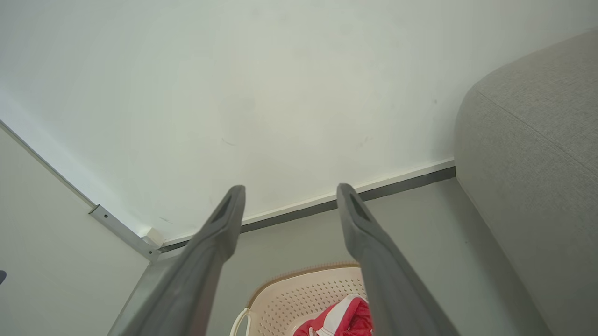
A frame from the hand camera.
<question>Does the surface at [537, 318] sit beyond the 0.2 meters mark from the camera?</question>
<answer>Yep</answer>
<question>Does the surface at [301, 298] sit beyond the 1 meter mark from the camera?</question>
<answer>Nope</answer>
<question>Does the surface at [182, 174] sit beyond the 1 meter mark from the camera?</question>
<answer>Nope</answer>
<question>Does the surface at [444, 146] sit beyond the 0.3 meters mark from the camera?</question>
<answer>Yep</answer>
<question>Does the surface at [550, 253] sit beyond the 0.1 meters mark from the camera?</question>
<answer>Yep</answer>
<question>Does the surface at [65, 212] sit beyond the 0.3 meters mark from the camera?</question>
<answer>Yep</answer>
